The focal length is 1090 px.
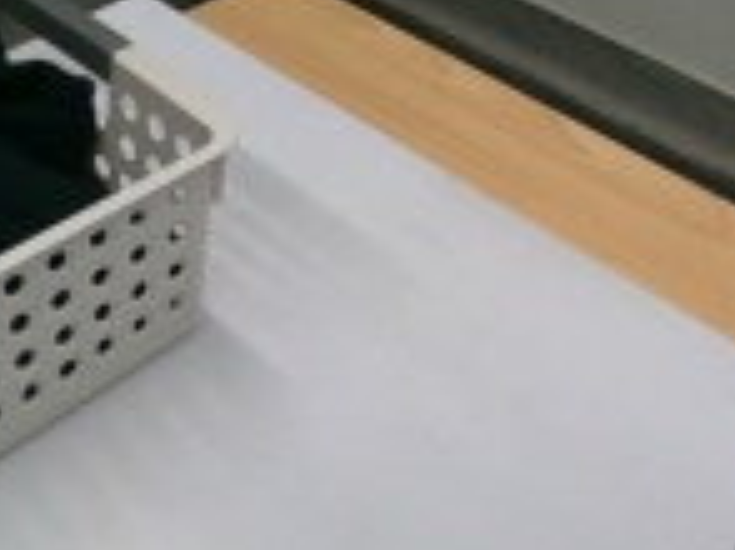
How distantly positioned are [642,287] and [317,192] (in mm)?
133

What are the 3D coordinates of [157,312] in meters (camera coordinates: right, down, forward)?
(-0.070, 0.012, 0.353)

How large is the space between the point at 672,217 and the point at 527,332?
121 millimetres

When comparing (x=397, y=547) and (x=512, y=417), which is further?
(x=512, y=417)

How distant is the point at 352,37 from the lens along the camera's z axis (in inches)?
22.57

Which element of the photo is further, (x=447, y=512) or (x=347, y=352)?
(x=347, y=352)

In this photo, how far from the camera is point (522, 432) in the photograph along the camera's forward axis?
14.30 inches

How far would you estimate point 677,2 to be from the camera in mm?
1508

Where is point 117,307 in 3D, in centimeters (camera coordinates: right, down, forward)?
(-7.8, 1.0, 33.4)

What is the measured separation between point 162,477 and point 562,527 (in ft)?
0.404

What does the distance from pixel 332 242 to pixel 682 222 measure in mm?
155

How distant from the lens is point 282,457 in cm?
34.5

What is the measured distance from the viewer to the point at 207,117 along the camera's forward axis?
1.102 feet

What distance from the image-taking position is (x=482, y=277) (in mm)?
417

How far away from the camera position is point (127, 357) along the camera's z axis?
35.3cm

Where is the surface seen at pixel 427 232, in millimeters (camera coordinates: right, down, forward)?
(21, -16, 434)

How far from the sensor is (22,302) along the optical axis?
11.66 inches

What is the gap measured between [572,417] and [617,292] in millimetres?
66

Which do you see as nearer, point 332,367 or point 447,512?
point 447,512

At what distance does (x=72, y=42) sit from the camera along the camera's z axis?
370mm
